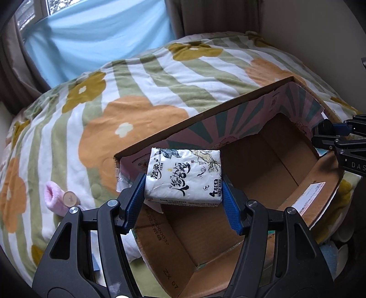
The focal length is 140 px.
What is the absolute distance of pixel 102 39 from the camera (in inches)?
26.55

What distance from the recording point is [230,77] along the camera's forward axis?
1.240ft

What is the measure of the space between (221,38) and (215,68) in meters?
0.46

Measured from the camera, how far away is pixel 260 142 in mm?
236

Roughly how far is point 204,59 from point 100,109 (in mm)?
420

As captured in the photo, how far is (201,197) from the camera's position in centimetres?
9.7

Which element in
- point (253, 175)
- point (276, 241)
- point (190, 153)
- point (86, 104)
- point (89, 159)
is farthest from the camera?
point (86, 104)

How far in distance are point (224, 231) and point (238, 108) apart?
0.17 meters

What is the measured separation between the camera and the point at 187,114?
0.985 feet

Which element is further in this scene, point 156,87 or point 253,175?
point 156,87

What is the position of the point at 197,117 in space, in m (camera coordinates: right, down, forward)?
(0.016, -0.027, 0.157)

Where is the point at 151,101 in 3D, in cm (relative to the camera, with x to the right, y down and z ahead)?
(-8.1, -10.5, 35.5)

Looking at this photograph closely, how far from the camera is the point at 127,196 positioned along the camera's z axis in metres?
0.08

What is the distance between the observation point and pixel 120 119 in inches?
13.00

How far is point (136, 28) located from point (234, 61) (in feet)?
2.55

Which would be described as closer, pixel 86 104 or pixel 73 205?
pixel 73 205

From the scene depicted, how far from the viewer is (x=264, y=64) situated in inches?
17.46
